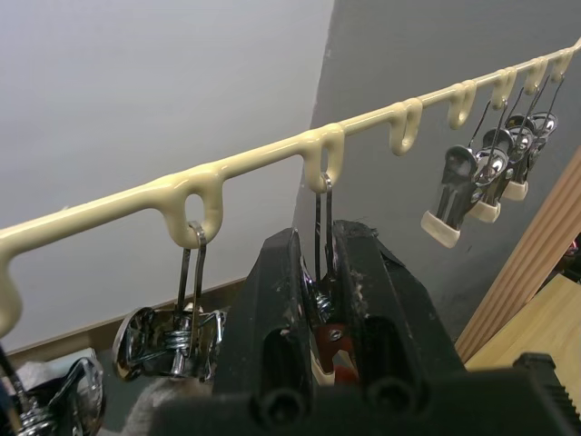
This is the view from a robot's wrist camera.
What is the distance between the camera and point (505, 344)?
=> 371 millimeters
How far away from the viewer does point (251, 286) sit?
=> 80 millimeters
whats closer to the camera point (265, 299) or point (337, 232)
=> point (265, 299)
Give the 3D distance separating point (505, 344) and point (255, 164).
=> 388 millimeters
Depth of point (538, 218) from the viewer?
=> 405 millimeters
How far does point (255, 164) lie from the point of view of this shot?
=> 93 millimeters
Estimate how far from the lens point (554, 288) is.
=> 470 millimeters
